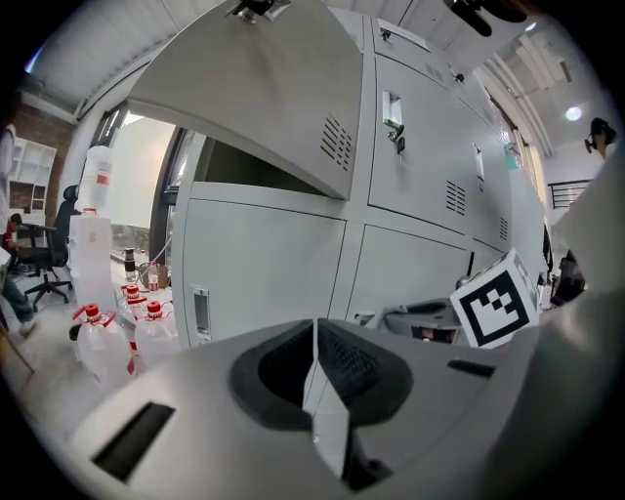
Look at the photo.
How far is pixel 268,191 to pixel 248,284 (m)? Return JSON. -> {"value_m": 0.143}
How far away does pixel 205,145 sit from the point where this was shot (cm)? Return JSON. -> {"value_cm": 18.8}
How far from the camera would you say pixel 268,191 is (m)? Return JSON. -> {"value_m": 0.202}
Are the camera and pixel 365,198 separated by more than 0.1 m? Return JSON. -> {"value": true}
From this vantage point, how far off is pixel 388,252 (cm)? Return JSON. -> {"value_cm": 22.4}
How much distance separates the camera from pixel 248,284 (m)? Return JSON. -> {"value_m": 0.211}
